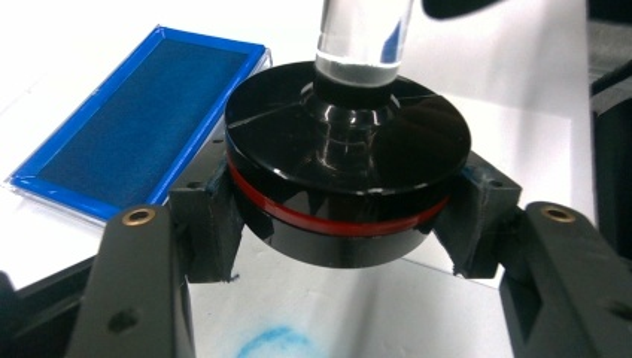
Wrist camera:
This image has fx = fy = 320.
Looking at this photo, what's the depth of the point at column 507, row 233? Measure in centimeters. 7 cm
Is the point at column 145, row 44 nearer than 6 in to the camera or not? no
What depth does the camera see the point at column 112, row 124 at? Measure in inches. 7 in
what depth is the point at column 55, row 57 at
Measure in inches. 10 in
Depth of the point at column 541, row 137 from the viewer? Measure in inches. 7 in
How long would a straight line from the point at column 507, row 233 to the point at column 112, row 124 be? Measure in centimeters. 20 cm
